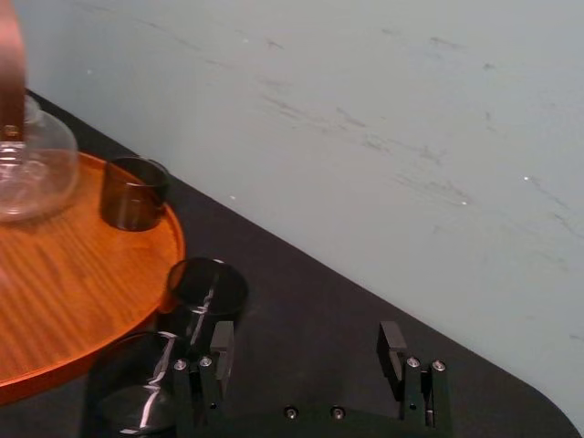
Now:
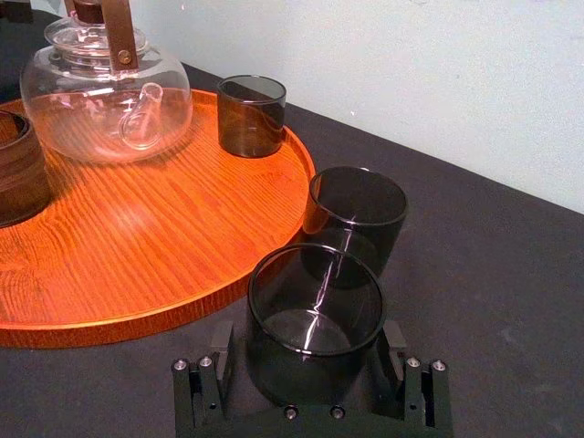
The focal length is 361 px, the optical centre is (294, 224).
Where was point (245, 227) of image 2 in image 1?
[107, 301]
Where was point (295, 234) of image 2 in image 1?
[151, 312]
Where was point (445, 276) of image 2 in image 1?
[278, 356]
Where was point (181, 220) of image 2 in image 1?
[40, 289]
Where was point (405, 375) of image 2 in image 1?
on the gripper
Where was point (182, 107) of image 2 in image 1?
[66, 174]
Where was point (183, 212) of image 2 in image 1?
[45, 280]
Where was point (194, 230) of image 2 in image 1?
[53, 300]
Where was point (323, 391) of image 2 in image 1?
out of view
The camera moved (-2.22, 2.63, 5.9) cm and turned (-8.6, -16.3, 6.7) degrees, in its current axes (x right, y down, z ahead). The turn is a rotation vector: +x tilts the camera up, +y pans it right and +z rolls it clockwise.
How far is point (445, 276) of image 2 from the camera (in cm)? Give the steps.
In image 1: (278, 356)
Lens distortion: small
Without the rotation = (278, 356) rotated by (8.6, 16.3, -6.7) degrees = (393, 295)
Shift in x = 393 - 445 = -52 px
Pixels from centre = 393 - 294 = 99 px
Depth = (focal length · move right - pixels from centre · move ahead) / shift = (361 · (-2.22) - 99 · 5.9) / (-52) = (-801.42 - 584.1) / (-52) = -1385.52 / (-52) = 26.6 cm
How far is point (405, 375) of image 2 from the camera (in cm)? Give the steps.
In image 1: it moves with the camera, so can't triangulate
Estimated depth ≈ 14.9 cm
